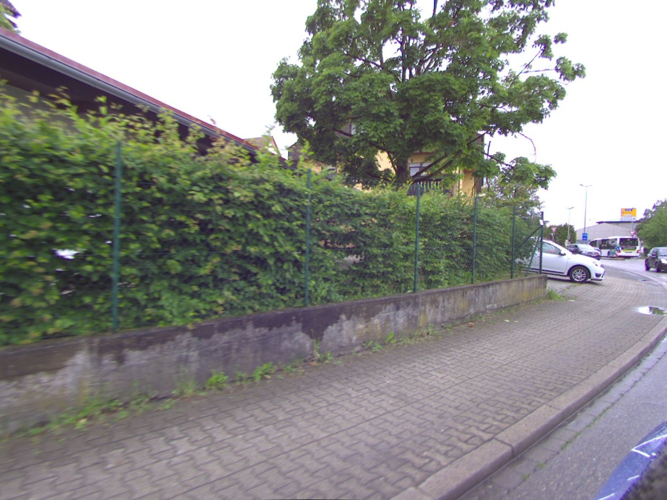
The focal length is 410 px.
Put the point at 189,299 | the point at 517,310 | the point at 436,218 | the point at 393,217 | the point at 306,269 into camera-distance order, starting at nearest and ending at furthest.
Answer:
the point at 189,299 → the point at 306,269 → the point at 393,217 → the point at 436,218 → the point at 517,310

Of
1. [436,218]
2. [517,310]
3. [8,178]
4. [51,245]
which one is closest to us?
[8,178]

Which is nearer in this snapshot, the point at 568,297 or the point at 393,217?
the point at 393,217

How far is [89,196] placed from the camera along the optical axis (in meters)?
3.60

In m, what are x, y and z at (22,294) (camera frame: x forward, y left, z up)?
(3.13, 2.44, -0.34)

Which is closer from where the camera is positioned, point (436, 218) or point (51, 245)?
point (51, 245)

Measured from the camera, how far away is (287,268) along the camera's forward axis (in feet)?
16.5

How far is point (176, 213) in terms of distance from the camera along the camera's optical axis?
159 inches

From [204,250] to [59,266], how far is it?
133 cm

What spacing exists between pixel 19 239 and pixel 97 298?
765 millimetres

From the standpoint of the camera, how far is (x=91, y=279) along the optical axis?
147 inches

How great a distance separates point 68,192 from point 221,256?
61.1 inches

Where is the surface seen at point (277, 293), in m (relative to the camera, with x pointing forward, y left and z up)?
(5.15, 0.71, -0.53)

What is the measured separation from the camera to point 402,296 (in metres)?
5.86

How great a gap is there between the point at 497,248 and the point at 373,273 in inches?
187

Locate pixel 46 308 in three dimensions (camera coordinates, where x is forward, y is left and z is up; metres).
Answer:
(3.35, 2.41, -0.47)

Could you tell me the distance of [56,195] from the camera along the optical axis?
11.0 ft

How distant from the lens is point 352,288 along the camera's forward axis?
19.0 ft

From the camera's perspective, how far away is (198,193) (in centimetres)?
399

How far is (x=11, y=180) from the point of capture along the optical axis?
3057 mm

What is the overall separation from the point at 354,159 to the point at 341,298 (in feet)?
36.0

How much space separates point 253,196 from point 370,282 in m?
2.24

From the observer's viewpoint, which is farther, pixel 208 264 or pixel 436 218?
pixel 436 218
